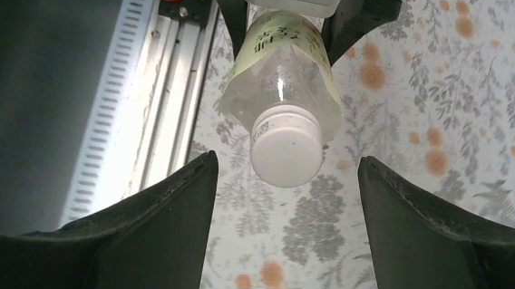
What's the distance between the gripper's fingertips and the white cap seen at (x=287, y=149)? about 0.4 inches
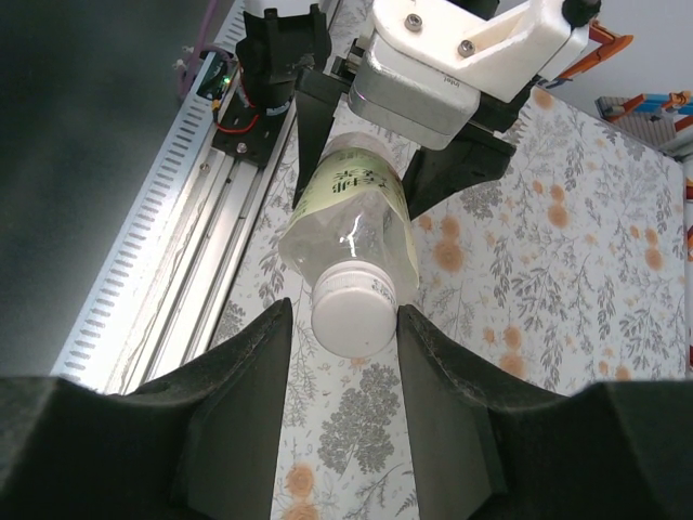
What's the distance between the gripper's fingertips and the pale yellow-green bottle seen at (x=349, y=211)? about 1.8 inches
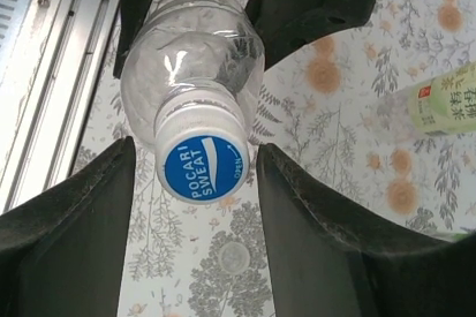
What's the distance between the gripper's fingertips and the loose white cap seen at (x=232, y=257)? about 14.4 inches
